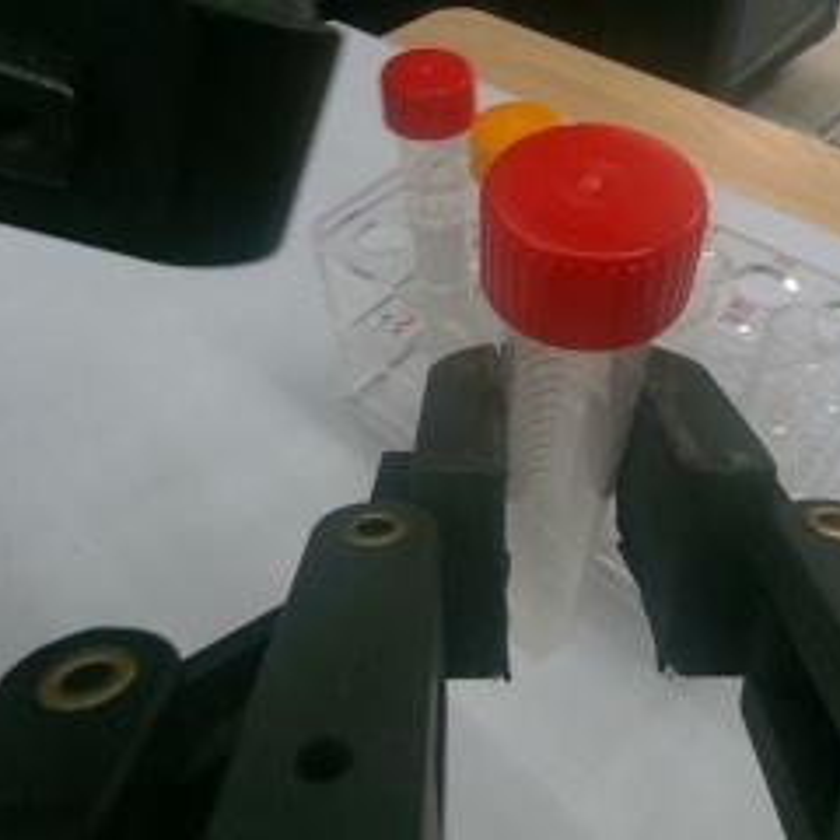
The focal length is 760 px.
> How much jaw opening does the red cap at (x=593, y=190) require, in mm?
17 millimeters
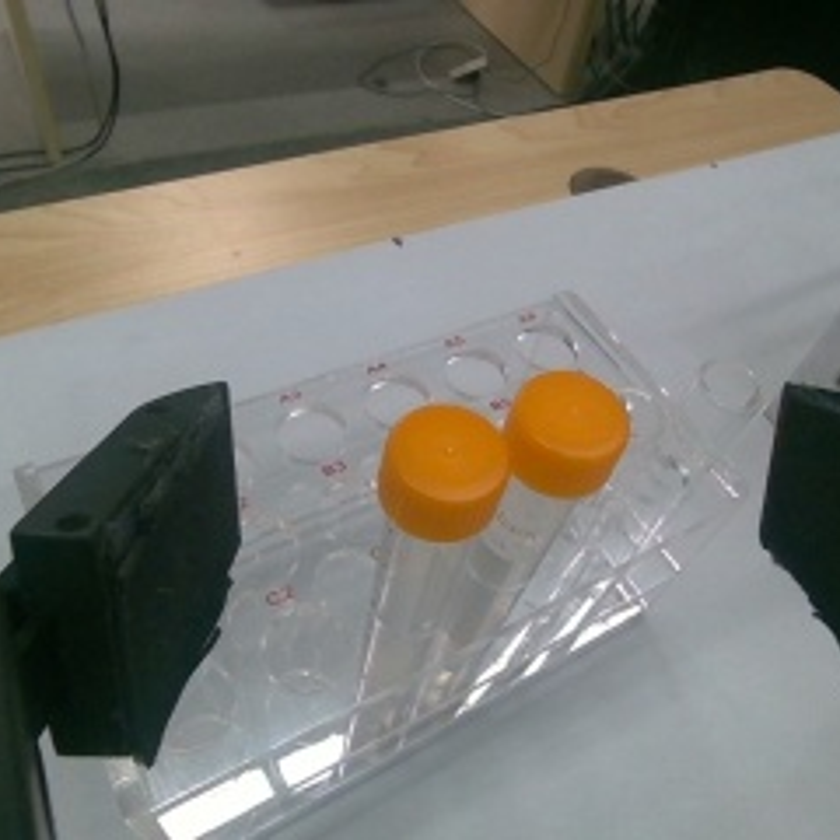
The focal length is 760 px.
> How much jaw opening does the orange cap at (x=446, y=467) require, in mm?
19 millimeters
